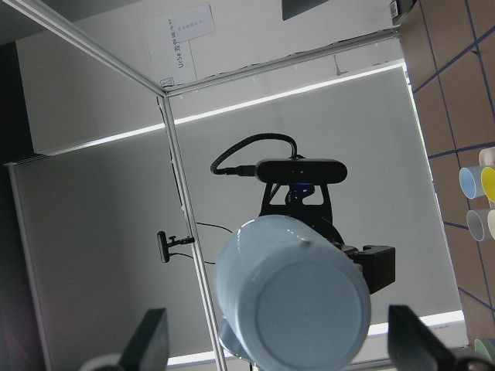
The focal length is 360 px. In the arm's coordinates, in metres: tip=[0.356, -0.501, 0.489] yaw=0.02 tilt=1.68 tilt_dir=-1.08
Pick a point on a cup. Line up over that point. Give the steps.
Cup: pixel (294, 310)
Where the gripper would land: right of the image
Offset right in the image ≈ 0.021 m (as if seen from straight overhead; perspective puts the point's pixel left of the landing spot)
Offset up in the image ≈ -0.016 m
Image right, in the arm's axes = (cos(yaw), sin(yaw)) = (cos(0.02), sin(0.02)) = (1.000, 0.020)
Image up, in the arm's axes = (-sin(yaw), cos(yaw)) = (-0.020, 1.000)
Move = offset right · image right + offset up · image up = 0.021 · (1.000, 0.020) + (-0.016) · (-0.020, 1.000) = (0.021, -0.016) m
Target = tip + move = (0.356, -0.501) + (0.021, -0.016) = (0.377, -0.517) m
Distance to move = √(0.021² + (-0.016)²) = 0.026 m
Lined up before the move (within 0.02 m)? 0.026 ≥ 0.02, so no
